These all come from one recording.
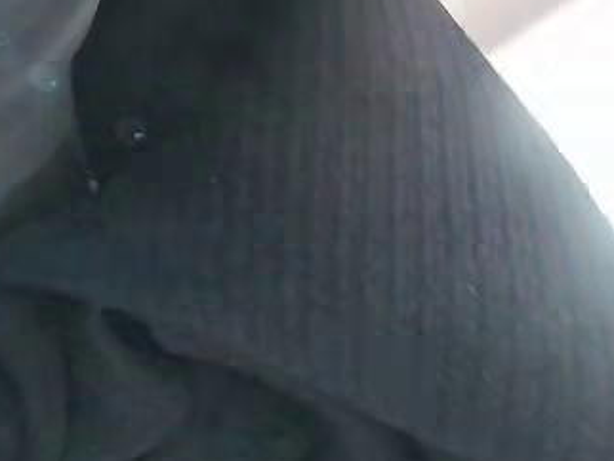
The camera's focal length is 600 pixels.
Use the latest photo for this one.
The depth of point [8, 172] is 5.8 centimeters.
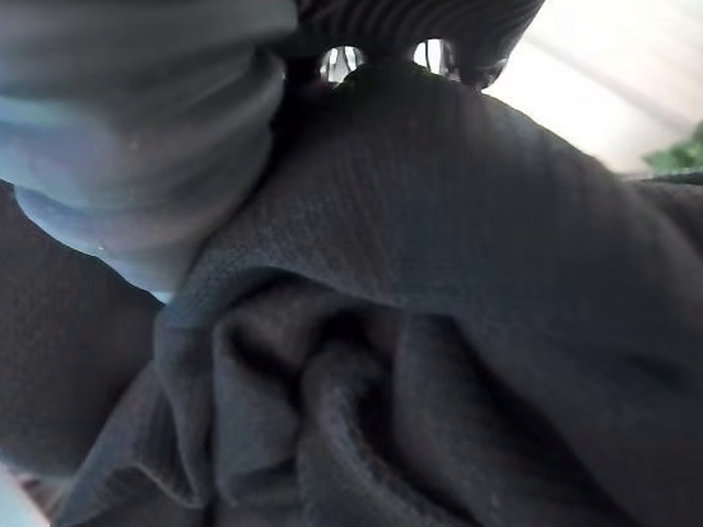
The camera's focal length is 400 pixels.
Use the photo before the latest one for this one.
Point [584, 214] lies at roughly 7.2 centimeters from the camera.
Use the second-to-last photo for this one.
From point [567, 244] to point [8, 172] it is 5.8 centimeters.
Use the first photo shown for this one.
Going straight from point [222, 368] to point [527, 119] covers 4.4 centimeters.
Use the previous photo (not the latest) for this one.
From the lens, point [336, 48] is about 6.7 centimeters away.
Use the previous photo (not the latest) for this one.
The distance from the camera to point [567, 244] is 6.9 centimeters.
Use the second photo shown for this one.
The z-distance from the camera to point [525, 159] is 7.1 centimeters.
